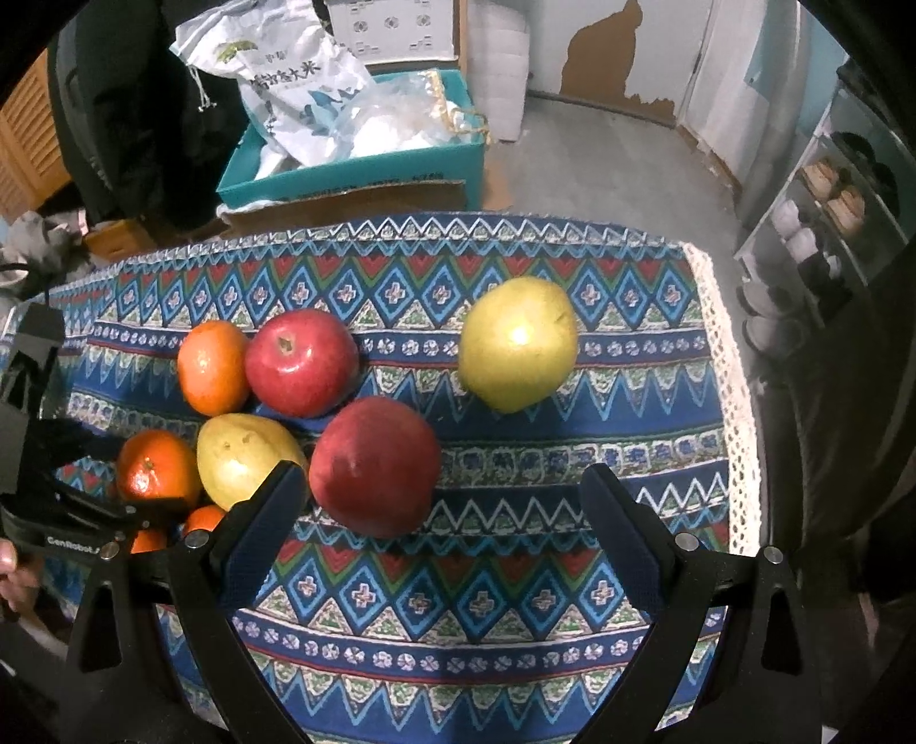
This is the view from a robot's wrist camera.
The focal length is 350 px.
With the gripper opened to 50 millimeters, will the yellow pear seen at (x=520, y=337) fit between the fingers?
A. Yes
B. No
B
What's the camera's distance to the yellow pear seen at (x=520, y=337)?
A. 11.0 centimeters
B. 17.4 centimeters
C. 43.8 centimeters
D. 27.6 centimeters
B
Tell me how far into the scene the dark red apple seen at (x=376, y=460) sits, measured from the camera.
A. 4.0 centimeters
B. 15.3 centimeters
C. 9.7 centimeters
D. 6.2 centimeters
B
